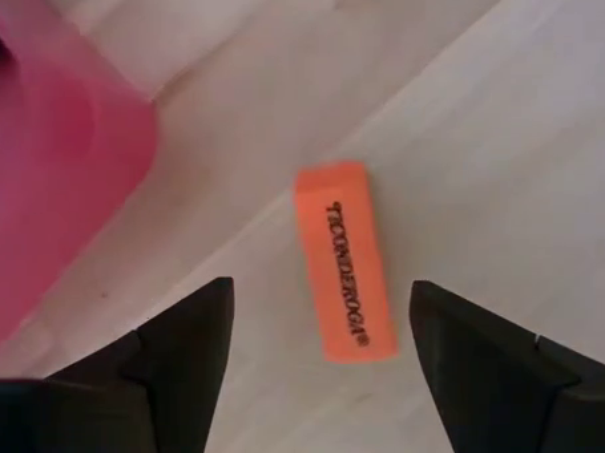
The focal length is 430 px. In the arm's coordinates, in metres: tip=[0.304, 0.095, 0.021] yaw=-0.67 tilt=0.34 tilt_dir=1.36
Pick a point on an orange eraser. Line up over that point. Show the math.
Orange eraser: at (346, 261)
Where the gripper would land: (325, 283)
Error right in the image ≈ 0.006 m
Error up in the image ≈ 0.007 m
Image right, in the arm's axes = (cos(yaw), sin(yaw)) = (cos(-0.67), sin(-0.67)) = (0.784, -0.621)
Image up, in the arm's axes = (-sin(yaw), cos(yaw)) = (0.621, 0.784)
Move = error right × image right + error up × image up = 0.006 × (0.784, -0.621) + 0.007 × (0.621, 0.784) = (0.009, 0.002) m
Target = tip + move = (0.304, 0.095) + (0.009, 0.002) = (0.313, 0.097) m
Length of the move = √(0.009² + 0.002²) = 0.009 m
Already lined up (within 0.02 m)? 0.009 < 0.02, so yes
